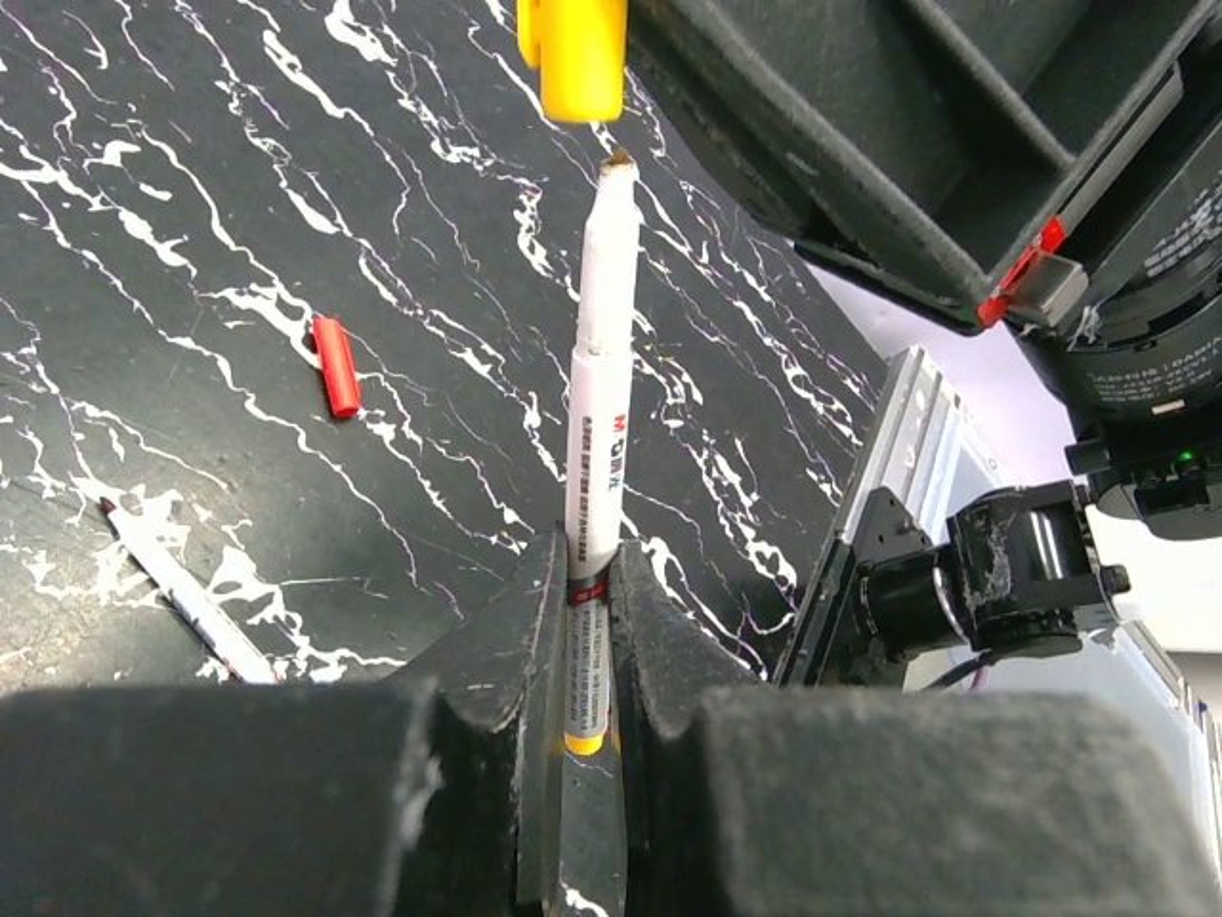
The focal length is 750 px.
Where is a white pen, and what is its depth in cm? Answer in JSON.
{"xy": [598, 383], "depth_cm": 12.0}
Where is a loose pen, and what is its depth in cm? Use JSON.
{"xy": [182, 597], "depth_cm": 25.0}
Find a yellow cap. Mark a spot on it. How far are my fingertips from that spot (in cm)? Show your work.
Where the fingertips would meet: pixel (588, 558), depth: about 14.9 cm
Yellow cap: pixel (573, 54), depth: about 9.4 cm
Ahead = object depth - fingertip depth = 9.4 - 14.9 = -5.5 cm
Right of the fingertips: about -0.1 cm
Down from the fingertips: about -7.0 cm
Straight-line distance = sqrt(ahead^2 + right^2 + down^2) = sqrt((-5.5)^2 + (-0.1)^2 + (-7.0)^2) = 8.9 cm
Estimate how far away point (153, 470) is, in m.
0.265
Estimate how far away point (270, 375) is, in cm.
30.4
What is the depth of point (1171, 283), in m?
0.158
